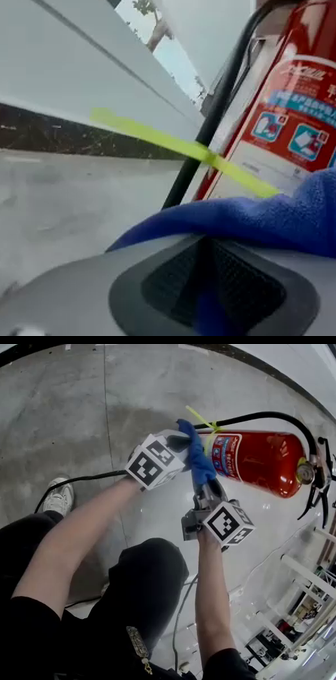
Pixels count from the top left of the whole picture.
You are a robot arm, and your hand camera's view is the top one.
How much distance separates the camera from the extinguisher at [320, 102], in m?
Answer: 0.08 meters
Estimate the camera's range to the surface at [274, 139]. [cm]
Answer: 10 centimeters
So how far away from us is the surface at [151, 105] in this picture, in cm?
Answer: 66 centimeters
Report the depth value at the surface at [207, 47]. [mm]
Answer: 1330 millimeters
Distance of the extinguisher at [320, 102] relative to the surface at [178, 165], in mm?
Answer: 1003 millimeters
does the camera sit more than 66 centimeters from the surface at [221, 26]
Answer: yes
